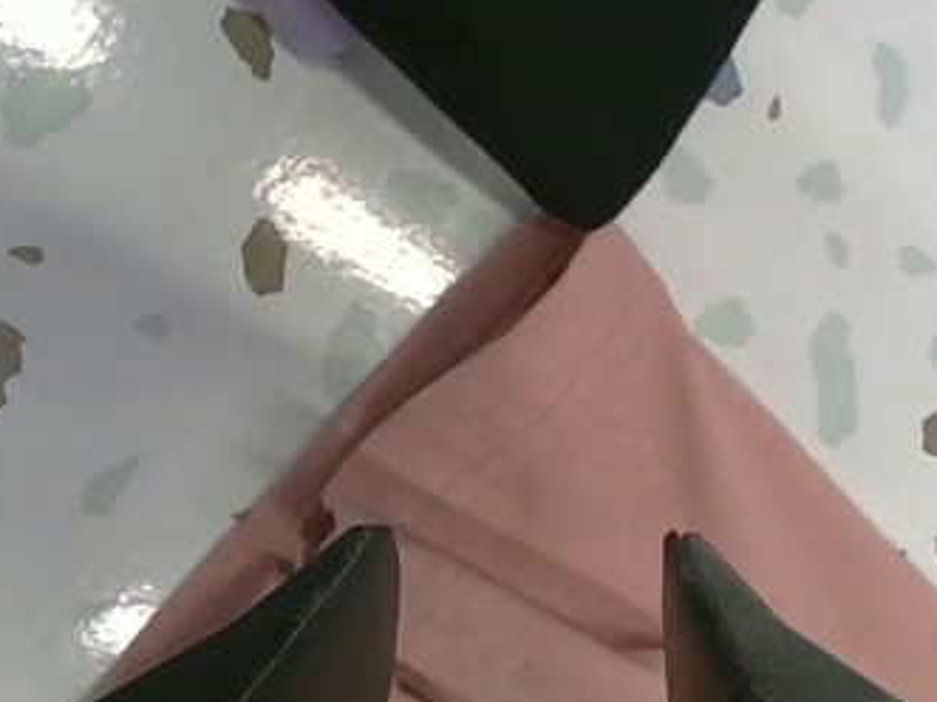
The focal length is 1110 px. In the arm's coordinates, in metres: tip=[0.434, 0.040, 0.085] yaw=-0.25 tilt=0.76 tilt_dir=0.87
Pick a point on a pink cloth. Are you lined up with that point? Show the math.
Pink cloth: pixel (533, 479)
Spot straight below the gripper: (403, 439)
Offset right in the picture ≈ 0.027 m
Offset up in the picture ≈ -0.011 m
Picture right, in the arm's axes = (cos(yaw), sin(yaw)) = (cos(-0.25), sin(-0.25)) = (0.969, -0.247)
Picture up, in the arm's axes = (-sin(yaw), cos(yaw)) = (0.247, 0.969)
Move = offset right × picture right + offset up × picture up = 0.027 × (0.969, -0.247) + (-0.011) × (0.247, 0.969) = (0.023, -0.017) m
Target = tip + move = (0.434, 0.040) + (0.023, -0.017) = (0.457, 0.023) m
Length of the move = √(0.023² + (-0.017)²) = 0.029 m
Lined up (within 0.02 m)? 0.029 ≥ 0.02, so no
